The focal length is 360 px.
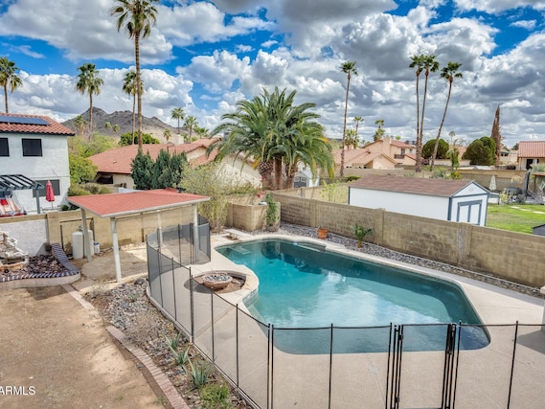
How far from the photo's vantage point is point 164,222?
20824 millimetres

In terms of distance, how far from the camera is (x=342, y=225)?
2203cm

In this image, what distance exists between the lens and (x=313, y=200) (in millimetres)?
23973

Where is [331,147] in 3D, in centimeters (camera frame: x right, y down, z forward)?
(486, -470, 2951)

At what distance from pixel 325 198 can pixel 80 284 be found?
20.5 metres

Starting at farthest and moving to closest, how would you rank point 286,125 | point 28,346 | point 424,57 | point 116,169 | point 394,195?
point 424,57
point 116,169
point 286,125
point 394,195
point 28,346

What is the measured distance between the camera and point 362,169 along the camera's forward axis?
2143 inches

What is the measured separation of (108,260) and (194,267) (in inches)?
163

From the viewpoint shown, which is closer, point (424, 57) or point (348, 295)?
point (348, 295)

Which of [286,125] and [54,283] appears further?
[286,125]

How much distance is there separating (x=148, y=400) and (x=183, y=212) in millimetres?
15314

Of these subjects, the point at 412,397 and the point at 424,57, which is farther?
the point at 424,57

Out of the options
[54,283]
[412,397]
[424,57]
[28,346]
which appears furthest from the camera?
[424,57]

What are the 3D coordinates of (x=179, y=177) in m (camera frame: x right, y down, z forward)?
(-7.00, -2.03, 27.31)

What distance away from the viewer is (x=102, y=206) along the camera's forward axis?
14.0m

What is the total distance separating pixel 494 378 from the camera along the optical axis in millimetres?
7648

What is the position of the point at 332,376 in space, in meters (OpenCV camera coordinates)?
(1.28, 3.66, 7.66)

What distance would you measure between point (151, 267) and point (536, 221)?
83.1 feet

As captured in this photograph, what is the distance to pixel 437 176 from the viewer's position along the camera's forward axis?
4435 centimetres

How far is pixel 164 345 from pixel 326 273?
963 cm

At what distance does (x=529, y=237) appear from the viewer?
45.1ft

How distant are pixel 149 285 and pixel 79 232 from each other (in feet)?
20.8

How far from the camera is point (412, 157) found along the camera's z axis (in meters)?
78.9
